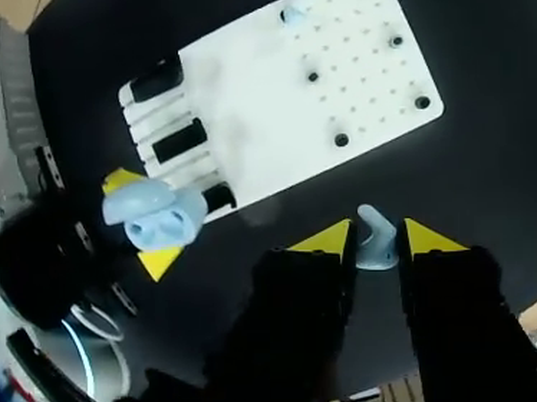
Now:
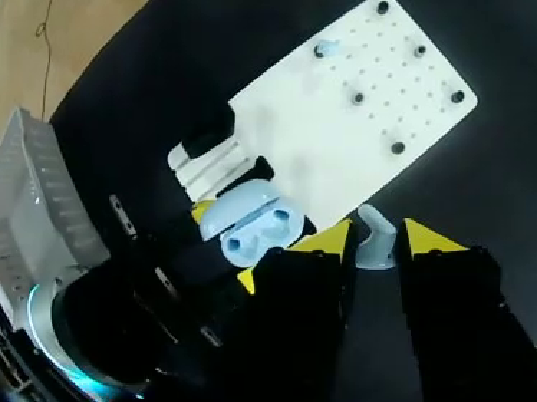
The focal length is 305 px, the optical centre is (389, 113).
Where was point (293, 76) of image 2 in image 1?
[253, 36]
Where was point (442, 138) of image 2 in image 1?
[393, 141]
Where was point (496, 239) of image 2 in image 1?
hidden
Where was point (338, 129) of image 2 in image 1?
[284, 104]
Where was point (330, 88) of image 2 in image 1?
[288, 58]
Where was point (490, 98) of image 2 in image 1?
[458, 110]
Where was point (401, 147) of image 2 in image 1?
[345, 139]
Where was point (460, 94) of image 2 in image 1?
[425, 99]
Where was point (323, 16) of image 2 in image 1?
out of view
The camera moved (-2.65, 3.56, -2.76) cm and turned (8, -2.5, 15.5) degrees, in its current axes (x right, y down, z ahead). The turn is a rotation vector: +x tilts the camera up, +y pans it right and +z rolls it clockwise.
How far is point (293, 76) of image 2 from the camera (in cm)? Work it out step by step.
In image 1: (253, 36)
Lens distortion: too large to triangulate
Depth by eye ≈ 28.4 cm
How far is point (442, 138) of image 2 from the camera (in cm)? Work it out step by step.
In image 1: (393, 141)
Lens distortion: small
With the camera's turn undone = (393, 141) rotated by (-8, 2.5, -15.5) degrees = (420, 180)
Parallax in y = 180 − 138 = 42 px
Pixels from centre = 180 − 113 = 67 px
Depth = (focal length × move down − pixels from centre × move ahead) / parallax = (305 × 3.56 − 67 × (-2.76)) / 42 = (1085.8 − (-184.92)) / 42 = 1270.72 / 42 = 30.3 cm
